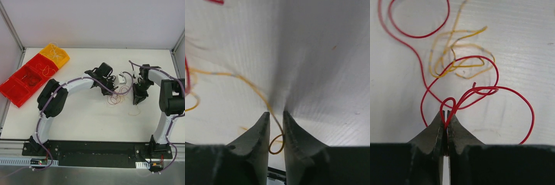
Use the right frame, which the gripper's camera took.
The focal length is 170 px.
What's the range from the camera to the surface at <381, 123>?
0.187 m

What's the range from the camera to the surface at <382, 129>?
0.188 m

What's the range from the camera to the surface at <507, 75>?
0.191 m

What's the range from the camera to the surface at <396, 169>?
0.027 m

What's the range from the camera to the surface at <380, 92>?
0.181 m

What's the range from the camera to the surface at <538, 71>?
0.193 m

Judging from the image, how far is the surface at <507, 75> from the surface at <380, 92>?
0.146 m

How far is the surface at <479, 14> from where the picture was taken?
0.177 m

